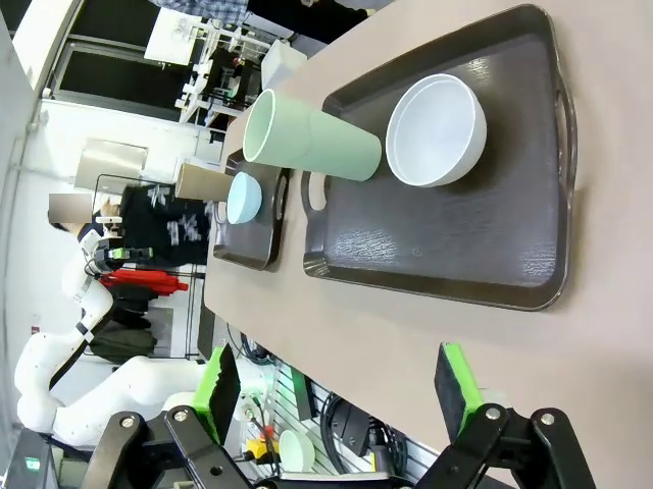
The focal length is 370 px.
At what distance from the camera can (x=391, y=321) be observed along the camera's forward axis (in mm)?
426

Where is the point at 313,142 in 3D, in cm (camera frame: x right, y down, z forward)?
(-2.0, -12.3, 40.3)

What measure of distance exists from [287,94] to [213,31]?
256.2cm

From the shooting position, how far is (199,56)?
9.256 ft

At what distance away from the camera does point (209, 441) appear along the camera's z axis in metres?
0.093

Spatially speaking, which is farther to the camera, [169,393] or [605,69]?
[169,393]

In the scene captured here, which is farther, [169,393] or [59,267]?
[59,267]

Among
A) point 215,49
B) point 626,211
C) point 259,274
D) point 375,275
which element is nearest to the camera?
point 626,211

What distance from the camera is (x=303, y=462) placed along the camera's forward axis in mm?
724

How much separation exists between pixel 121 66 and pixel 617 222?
4665 mm

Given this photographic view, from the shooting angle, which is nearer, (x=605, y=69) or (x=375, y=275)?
(x=605, y=69)

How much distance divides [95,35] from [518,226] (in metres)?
4.788

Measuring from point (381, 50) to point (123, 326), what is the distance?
4290 mm

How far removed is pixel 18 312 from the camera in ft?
10.364

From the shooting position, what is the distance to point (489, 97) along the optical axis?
0.331 metres

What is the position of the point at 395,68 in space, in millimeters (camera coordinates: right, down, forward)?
(82, -236, 432)

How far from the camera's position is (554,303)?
263mm

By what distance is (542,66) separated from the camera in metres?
0.278

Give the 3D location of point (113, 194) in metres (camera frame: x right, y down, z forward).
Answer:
(-2.480, -0.659, 3.685)

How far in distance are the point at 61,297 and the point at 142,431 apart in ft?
14.975

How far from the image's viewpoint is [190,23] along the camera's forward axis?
8.313 feet

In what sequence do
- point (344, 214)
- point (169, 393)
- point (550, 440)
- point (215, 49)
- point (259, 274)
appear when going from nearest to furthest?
point (550, 440), point (344, 214), point (259, 274), point (169, 393), point (215, 49)

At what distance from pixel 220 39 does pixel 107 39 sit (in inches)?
71.40
